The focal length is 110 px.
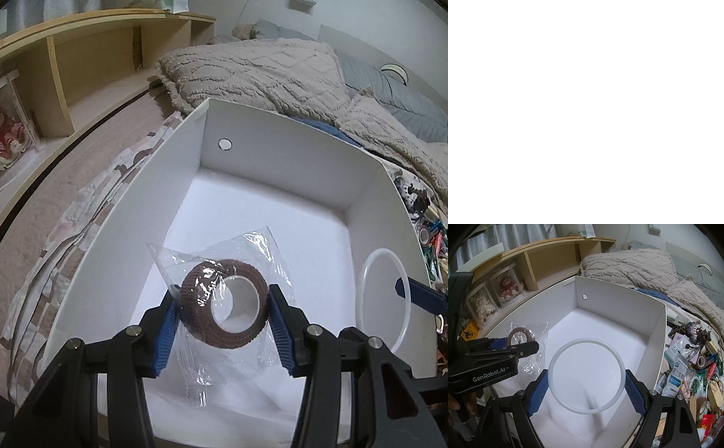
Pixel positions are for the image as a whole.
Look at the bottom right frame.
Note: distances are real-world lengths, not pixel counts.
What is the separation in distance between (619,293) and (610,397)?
22.4 cm

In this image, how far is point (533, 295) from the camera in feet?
1.50

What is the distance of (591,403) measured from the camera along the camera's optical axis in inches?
6.92

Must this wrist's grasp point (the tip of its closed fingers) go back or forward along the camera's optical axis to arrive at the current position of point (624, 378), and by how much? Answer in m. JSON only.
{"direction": "back", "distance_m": 0.026}

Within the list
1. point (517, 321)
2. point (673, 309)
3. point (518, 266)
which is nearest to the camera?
point (517, 321)

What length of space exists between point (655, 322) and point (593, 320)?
0.17 meters

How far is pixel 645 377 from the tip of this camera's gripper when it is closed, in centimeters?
8.4

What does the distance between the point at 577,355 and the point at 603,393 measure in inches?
3.98

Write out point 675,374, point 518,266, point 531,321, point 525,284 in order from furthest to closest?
point 525,284
point 518,266
point 531,321
point 675,374

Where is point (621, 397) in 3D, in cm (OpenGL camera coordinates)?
(6.7, -10.1, -18.1)

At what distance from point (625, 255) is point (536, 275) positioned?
581mm

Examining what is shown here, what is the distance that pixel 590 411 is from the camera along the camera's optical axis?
96 mm

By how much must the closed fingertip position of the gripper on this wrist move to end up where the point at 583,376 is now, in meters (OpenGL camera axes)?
(-0.007, -0.028, -0.079)

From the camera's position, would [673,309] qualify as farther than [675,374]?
Yes

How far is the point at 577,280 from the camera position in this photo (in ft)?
0.86

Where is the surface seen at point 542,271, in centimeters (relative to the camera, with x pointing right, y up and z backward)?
(-31.0, 51.2, -58.7)

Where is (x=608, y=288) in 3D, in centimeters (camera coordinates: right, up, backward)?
(5.4, 13.4, -23.3)

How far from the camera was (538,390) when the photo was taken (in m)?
0.08

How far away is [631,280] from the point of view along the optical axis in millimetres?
413

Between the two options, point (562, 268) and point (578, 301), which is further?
point (562, 268)

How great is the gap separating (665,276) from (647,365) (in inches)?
22.67

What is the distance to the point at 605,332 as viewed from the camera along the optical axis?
0.27 m

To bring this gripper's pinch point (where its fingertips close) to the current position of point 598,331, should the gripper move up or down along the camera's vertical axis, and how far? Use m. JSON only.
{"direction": "up", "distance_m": 0.071}

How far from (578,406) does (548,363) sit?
0.12 m

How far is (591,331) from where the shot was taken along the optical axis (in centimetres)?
28.1

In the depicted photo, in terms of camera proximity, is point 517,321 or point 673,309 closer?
point 517,321

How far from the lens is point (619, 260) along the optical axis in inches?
16.48
